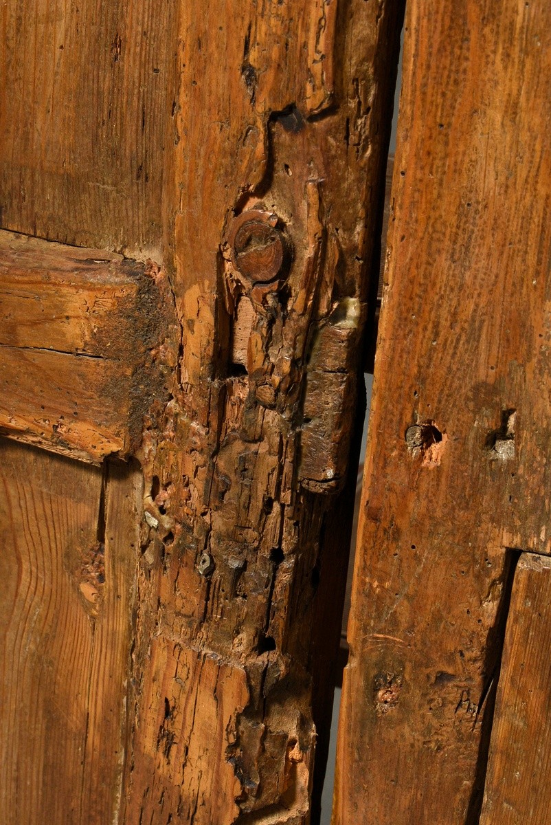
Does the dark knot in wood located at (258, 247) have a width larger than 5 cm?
nope
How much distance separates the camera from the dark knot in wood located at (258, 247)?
~21.3 in
